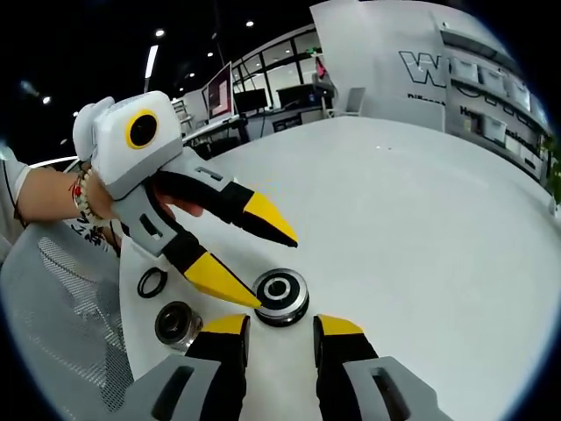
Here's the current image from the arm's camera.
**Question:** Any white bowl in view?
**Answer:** no

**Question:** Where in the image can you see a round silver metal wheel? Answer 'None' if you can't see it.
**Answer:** column 280, row 298

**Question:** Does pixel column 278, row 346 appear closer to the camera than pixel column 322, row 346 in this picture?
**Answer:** no

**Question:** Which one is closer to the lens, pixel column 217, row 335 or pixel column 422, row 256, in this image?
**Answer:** pixel column 217, row 335

